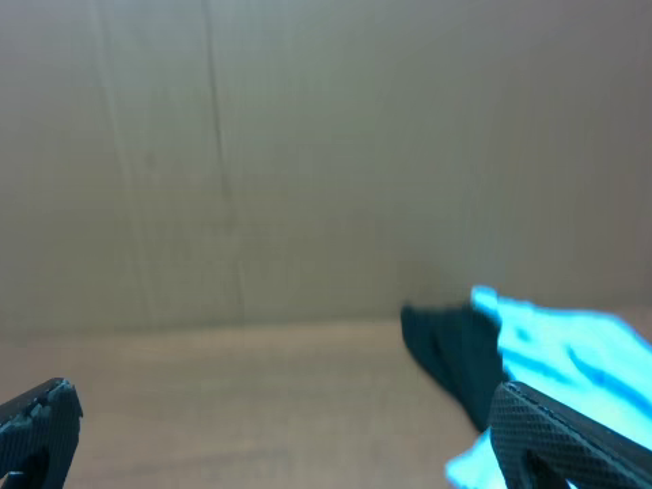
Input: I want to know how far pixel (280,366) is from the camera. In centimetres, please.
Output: 56cm
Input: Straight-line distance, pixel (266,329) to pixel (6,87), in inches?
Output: 19in
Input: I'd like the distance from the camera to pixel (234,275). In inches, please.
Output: 26in
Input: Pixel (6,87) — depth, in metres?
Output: 0.55m
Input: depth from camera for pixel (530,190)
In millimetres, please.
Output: 644mm
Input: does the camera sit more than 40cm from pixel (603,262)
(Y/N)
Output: Y
